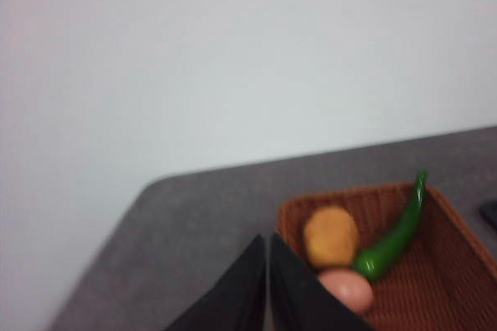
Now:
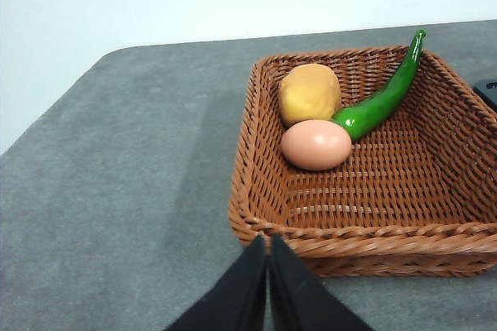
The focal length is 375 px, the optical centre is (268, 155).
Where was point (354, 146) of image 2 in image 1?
[376, 287]
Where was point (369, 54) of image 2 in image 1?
[379, 192]
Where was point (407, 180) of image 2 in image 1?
[427, 323]
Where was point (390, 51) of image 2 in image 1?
[398, 189]
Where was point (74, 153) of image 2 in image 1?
[126, 302]
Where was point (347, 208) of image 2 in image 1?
out of view
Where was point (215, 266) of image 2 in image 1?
out of view
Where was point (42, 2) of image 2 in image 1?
[92, 149]
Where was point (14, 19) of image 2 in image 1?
[67, 164]
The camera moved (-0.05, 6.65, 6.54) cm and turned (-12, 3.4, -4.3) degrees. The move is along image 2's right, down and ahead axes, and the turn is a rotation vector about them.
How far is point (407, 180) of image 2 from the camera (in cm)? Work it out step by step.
Match in image 1: (427, 323)
Lens distortion: small
Corrected for the turn = (427, 323) rotated by (12, -3.4, 4.3) degrees = (383, 243)
Parallax in y = 243 - 180 = 63 px
Pixels from centre = 243 - 155 = 88 px
Depth = (focal length * move down - pixels from centre * move ahead) / parallax = (375 * 6.65 - 88 * 6.54) / 63 = (2493.75 - 575.52) / 63 = 1918.23 / 63 = 30.4 cm
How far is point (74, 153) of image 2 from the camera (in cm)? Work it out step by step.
Match in image 1: (126, 302)
Lens distortion: small
Corrected for the turn = (126, 302) rotated by (12, -3.4, 4.3) degrees = (101, 208)
Parallax in y = 208 - 153 = 55 px
Pixels from centre = 208 - 155 = 53 px
Depth = (focal length * move down - pixels from centre * move ahead) / parallax = (375 * 6.65 - 53 * 6.54) / 55 = (2493.75 - 346.62) / 55 = 2147.13 / 55 = 39.0 cm
